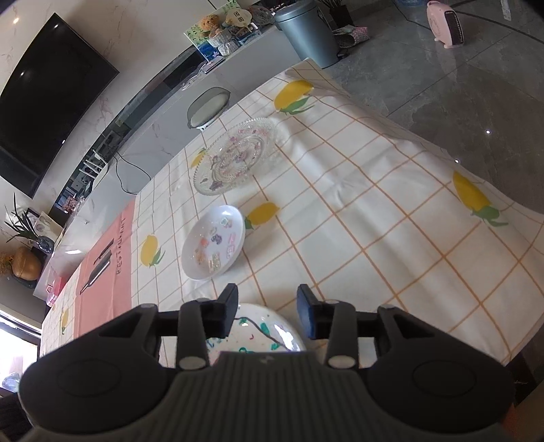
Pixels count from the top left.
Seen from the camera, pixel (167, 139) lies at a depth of 53.2 inches.
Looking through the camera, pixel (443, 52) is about 29.8 inches away.
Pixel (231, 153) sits 14.7 inches from the camera.
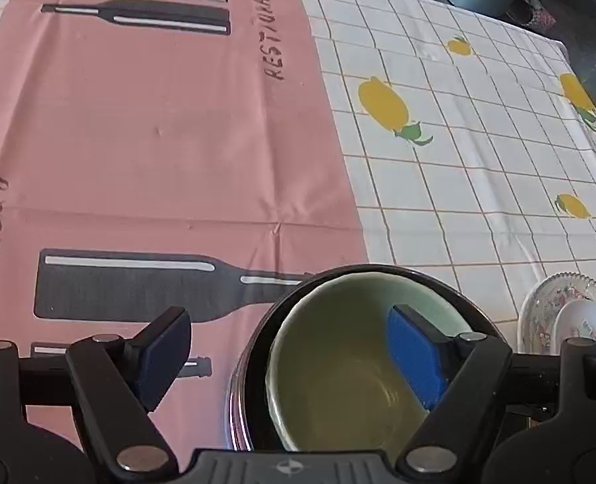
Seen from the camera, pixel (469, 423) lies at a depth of 2.8 inches.
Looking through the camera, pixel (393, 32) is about 18.8 inches away.
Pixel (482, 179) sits 15.7 inches from the camera.
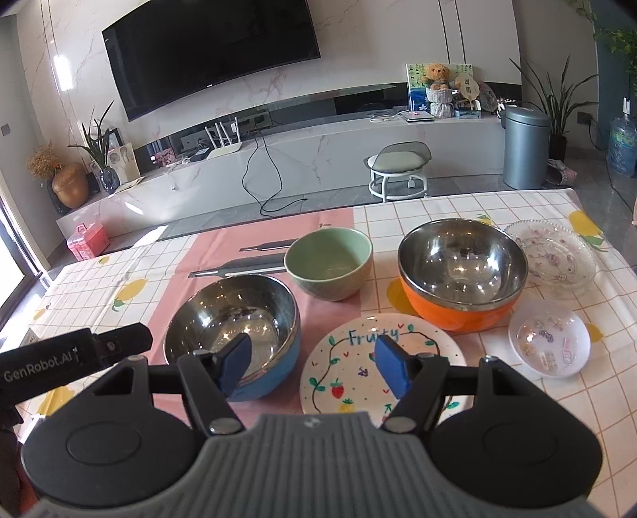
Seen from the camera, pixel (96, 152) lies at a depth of 57.3 inches.
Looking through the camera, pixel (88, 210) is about 63.5 inches away.
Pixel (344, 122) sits 55.4 inches from the camera.
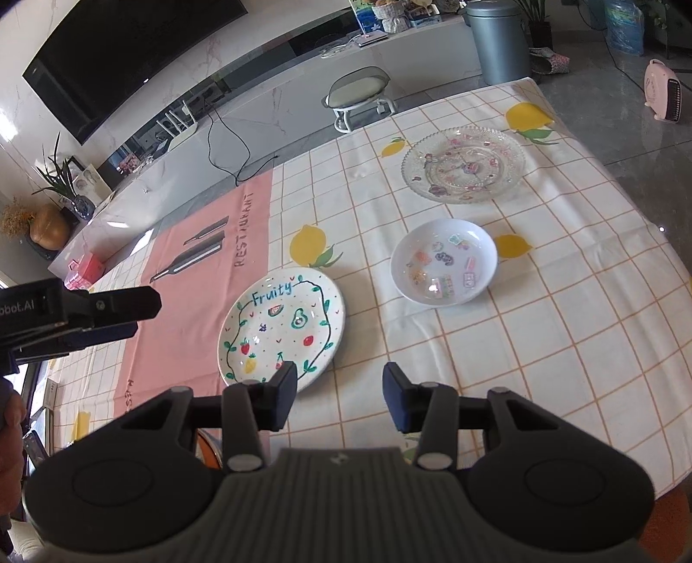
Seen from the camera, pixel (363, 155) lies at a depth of 16.5 inches.
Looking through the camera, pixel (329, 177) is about 16.5 inches away.
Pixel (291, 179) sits 18.1 inches from the camera.
